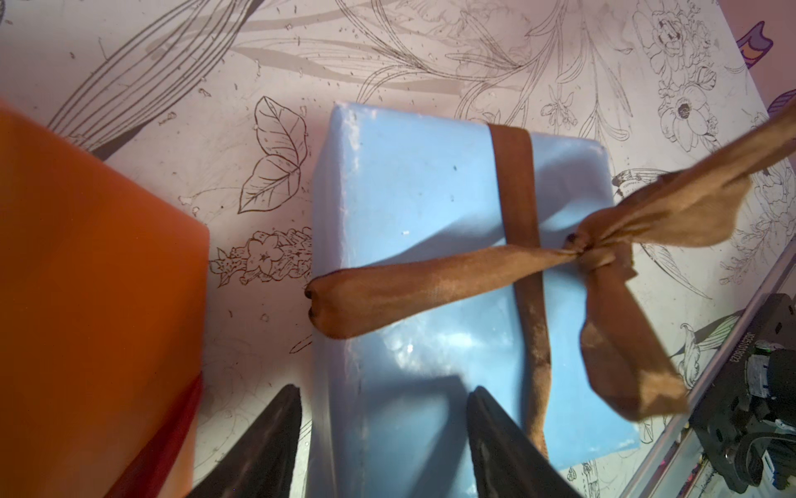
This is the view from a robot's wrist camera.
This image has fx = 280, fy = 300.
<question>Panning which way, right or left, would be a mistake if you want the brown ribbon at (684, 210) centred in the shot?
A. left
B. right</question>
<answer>A.</answer>
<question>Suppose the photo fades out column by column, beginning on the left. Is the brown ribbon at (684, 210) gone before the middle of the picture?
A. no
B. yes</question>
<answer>A.</answer>
